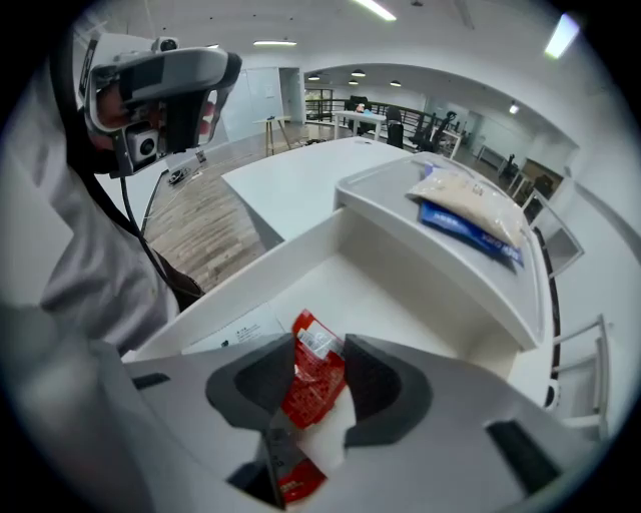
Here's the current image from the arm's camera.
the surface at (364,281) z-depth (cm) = 12.9
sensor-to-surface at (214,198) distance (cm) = 162.6
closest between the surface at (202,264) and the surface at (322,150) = surface at (322,150)
